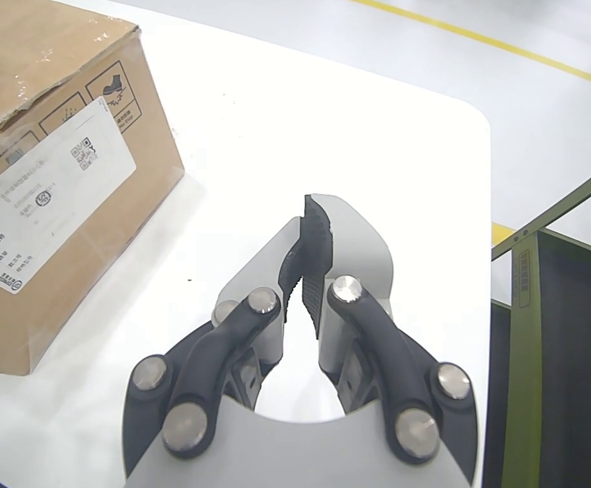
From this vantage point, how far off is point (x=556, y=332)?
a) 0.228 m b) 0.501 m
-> b
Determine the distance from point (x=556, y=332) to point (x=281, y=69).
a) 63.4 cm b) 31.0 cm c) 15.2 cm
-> a
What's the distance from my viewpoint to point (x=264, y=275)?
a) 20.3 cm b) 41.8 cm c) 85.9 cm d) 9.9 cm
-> d
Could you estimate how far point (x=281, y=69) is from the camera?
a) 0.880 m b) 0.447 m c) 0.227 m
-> b
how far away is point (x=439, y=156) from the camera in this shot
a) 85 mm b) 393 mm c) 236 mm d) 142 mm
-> b
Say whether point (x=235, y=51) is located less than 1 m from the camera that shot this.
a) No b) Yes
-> b
